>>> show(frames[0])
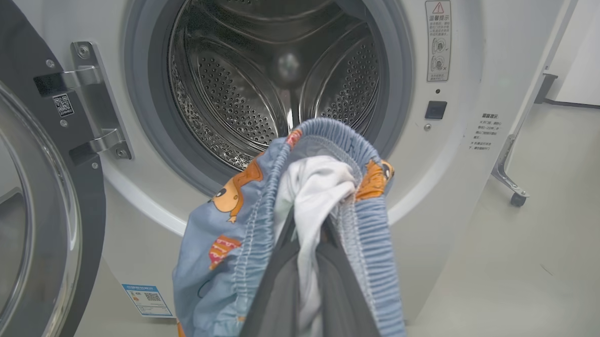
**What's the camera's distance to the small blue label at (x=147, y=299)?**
45.0 cm

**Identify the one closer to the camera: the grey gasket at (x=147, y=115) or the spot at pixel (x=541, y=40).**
The spot at pixel (x=541, y=40)

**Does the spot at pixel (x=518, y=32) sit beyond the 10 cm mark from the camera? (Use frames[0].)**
Yes

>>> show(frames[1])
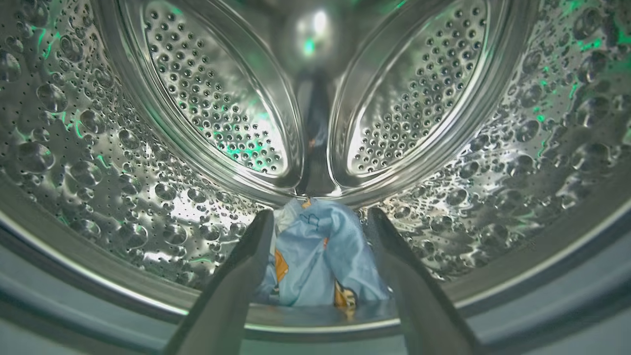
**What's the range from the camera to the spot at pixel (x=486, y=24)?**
25.5 cm

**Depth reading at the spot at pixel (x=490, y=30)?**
25.5 cm

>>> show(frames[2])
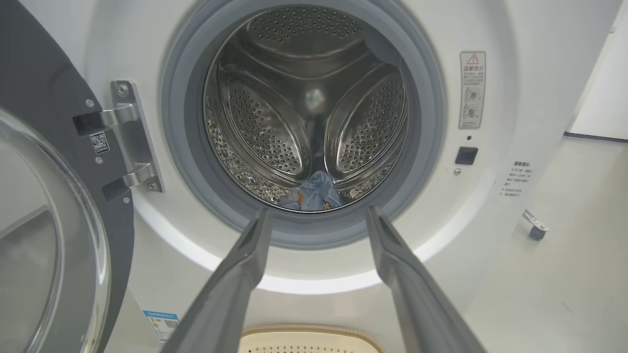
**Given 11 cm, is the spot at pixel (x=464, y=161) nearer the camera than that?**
No

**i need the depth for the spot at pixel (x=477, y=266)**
32.5 cm

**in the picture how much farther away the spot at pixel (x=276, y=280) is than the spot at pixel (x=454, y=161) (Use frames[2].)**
10.1 cm

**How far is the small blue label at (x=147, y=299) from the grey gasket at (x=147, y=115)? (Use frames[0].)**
36.1 cm

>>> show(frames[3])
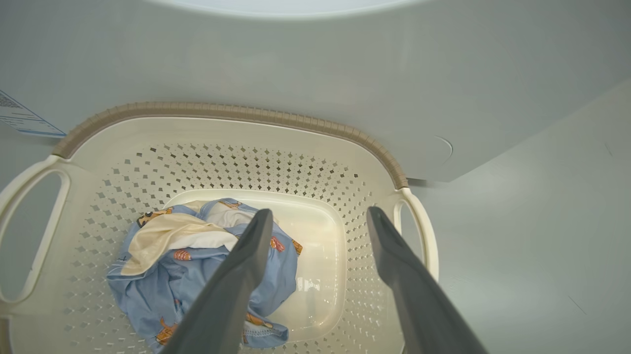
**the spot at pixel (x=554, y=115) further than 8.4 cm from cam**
Yes

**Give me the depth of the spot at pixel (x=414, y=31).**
13.3 cm

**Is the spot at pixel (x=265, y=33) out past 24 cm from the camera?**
No

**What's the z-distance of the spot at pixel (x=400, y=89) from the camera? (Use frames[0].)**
25.9 cm

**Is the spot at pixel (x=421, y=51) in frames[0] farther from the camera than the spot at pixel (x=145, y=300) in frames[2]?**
No

